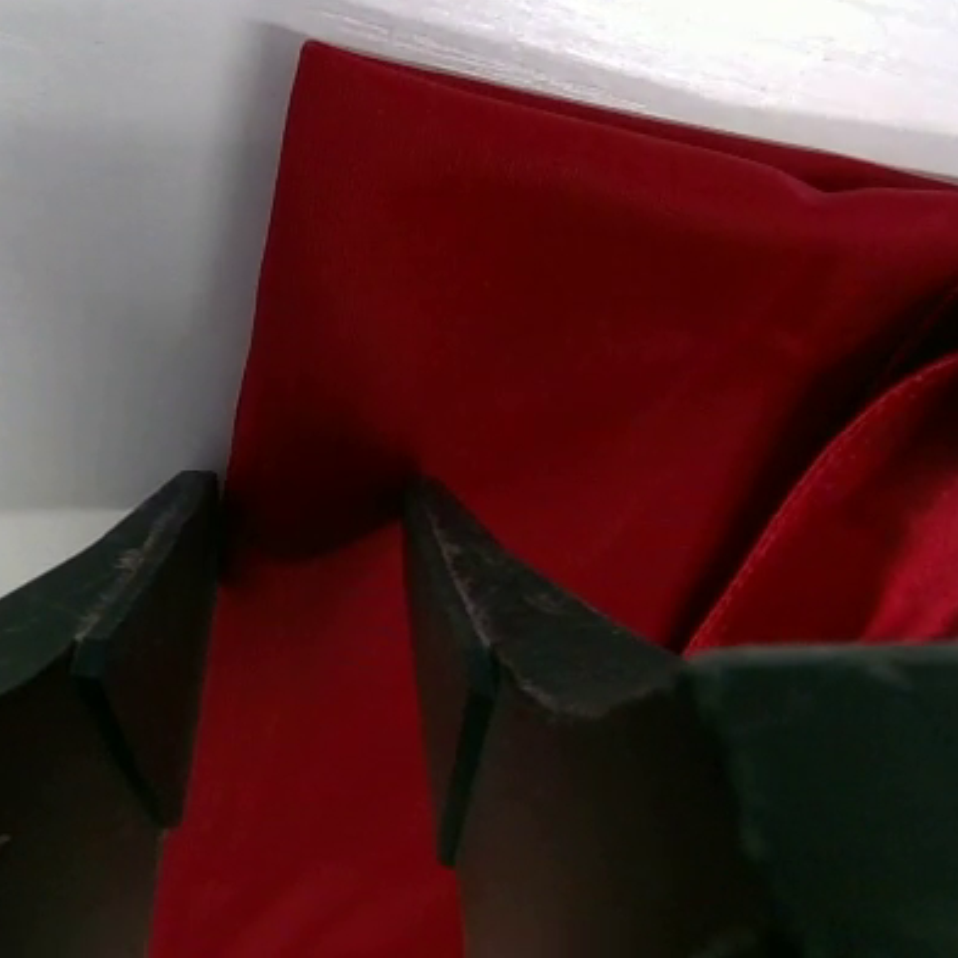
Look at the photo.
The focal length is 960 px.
**Question:** The red napkin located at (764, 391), left of the hand or right of it? Tell me briefly.
**Answer:** Easy: right.

**Question:** how far ahead along the gripper direction is the red napkin
Tell me briefly.
**Answer:** About 1.9 centimetres, forward only.

